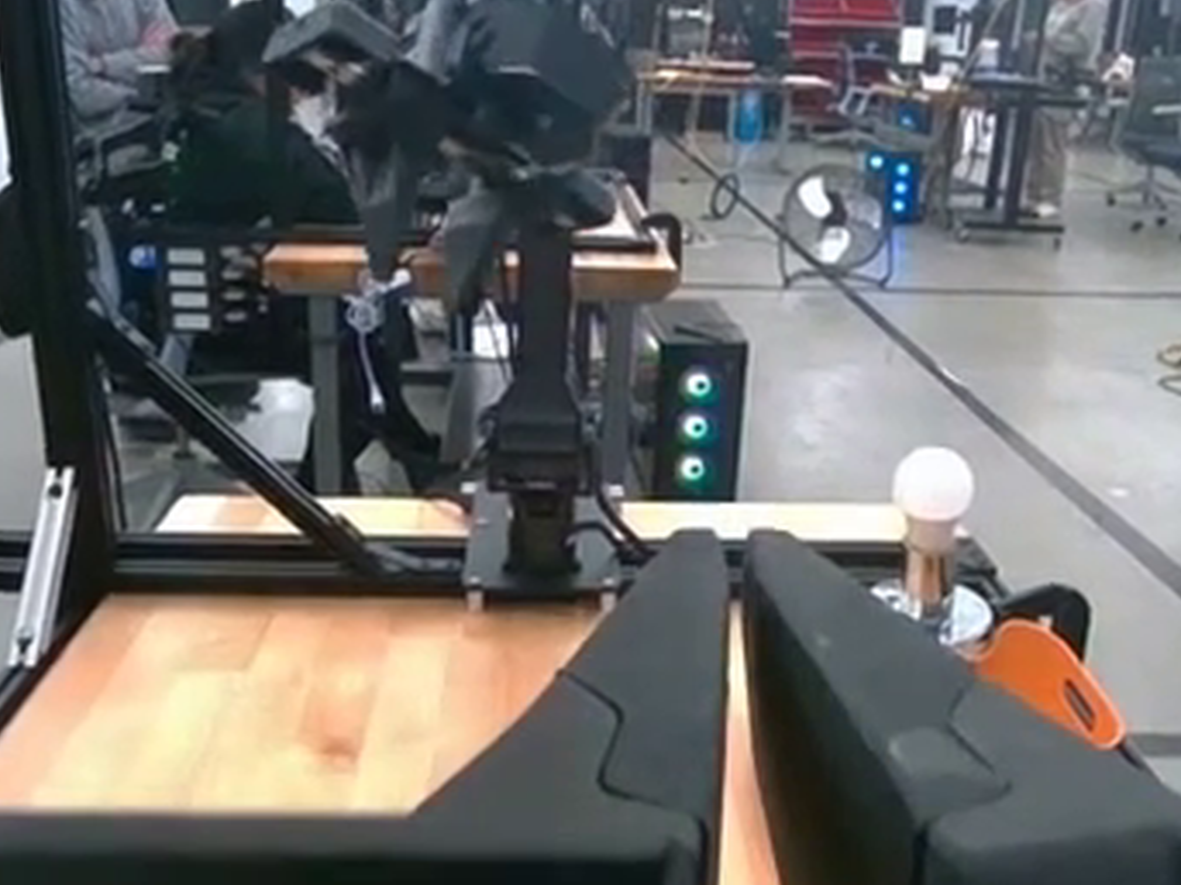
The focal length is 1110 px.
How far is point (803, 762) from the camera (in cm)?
8.0
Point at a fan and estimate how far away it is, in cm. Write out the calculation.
Position in the image: (834, 204)
Endpoints: (779, 225), (883, 225)
Apparent span = 883 − 779 = 104 px
Physical span ≈ 52.2 cm
Depth = focal length × physical span / apparent span = 1110 × 52.2 / 104 = 557.1 cm
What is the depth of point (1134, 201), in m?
5.992
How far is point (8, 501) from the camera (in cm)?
293.7
